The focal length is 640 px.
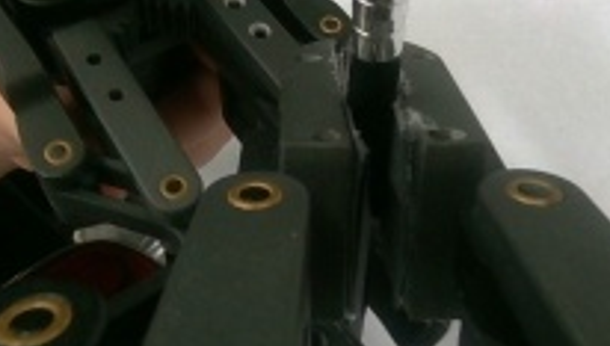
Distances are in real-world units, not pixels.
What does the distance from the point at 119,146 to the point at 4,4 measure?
4.6 cm

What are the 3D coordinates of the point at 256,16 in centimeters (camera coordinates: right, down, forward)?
(-1.1, -3.6, 14.4)

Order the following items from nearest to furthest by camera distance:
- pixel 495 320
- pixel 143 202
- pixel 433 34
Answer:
pixel 495 320 < pixel 143 202 < pixel 433 34

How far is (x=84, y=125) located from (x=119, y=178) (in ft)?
0.051

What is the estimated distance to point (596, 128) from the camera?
0.627ft

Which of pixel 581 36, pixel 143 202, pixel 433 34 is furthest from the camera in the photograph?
pixel 433 34

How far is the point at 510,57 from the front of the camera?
0.222m

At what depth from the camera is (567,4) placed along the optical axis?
0.702 ft

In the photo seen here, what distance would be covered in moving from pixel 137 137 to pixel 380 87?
52mm

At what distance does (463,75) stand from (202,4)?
11.9cm

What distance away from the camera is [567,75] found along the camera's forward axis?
0.204 metres

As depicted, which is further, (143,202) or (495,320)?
(143,202)

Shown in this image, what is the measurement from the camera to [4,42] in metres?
0.131

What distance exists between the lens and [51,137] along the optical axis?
0.126 metres

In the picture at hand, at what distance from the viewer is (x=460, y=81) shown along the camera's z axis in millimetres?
233

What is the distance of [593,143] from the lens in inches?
7.49

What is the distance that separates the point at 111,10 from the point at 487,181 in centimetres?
10.1

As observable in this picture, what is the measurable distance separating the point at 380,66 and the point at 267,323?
0.053 metres

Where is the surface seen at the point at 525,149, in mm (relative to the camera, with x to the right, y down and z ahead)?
(71, -8, 205)

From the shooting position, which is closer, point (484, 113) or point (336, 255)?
point (336, 255)

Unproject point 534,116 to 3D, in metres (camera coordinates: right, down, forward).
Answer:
(0.075, -0.018, 0.207)

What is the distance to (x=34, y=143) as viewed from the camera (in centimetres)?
12.6

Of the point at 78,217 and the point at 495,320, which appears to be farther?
the point at 78,217
